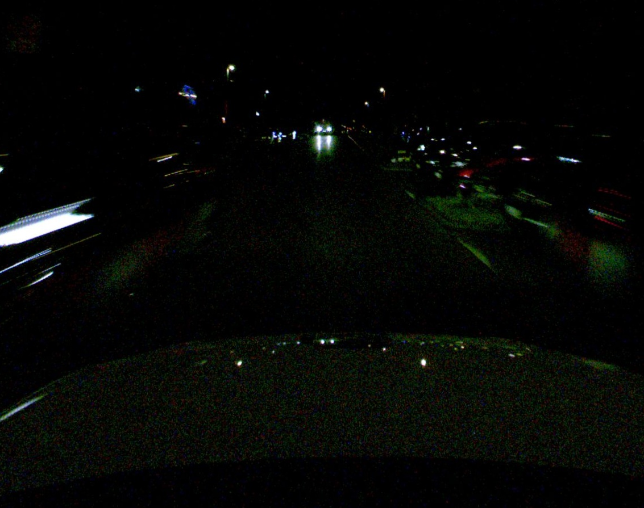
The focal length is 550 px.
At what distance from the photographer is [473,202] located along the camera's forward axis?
981 cm

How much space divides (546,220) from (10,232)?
172 inches

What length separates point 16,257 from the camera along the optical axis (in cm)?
353

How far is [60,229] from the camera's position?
11.9 feet

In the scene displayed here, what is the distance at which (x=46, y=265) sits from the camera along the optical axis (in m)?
3.73

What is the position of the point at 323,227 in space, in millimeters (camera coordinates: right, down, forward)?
(50, -412, 8451)

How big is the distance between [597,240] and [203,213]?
4.02 m

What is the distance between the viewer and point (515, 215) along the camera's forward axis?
267 inches

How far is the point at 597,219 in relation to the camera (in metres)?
3.69

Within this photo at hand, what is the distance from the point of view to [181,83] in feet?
107

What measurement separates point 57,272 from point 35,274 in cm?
16

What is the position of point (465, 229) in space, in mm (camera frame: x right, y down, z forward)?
(2103, -379, 8067)

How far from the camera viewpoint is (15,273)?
3.50 meters

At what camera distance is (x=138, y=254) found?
14.1ft

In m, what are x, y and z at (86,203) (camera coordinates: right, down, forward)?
(-1.64, -0.36, 3.95)

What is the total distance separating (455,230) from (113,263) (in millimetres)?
5339
